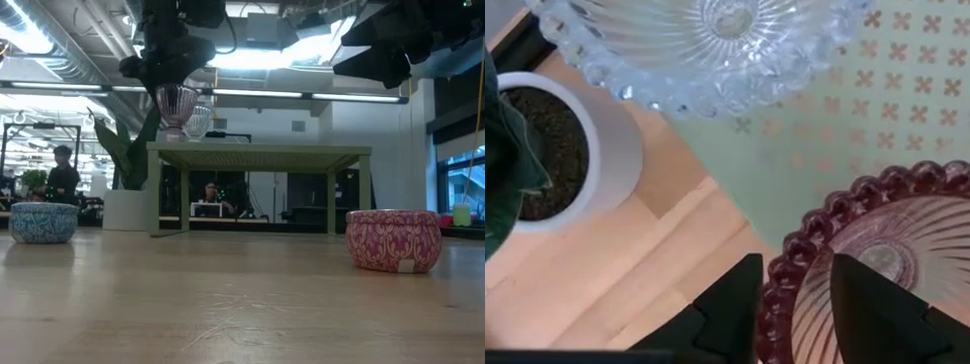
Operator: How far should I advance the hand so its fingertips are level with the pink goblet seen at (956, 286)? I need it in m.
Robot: 0.009 meters
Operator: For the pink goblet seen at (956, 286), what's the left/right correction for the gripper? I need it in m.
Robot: right by 0.049 meters
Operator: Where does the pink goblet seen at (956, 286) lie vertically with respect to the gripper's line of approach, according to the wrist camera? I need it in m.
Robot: down by 0.010 meters
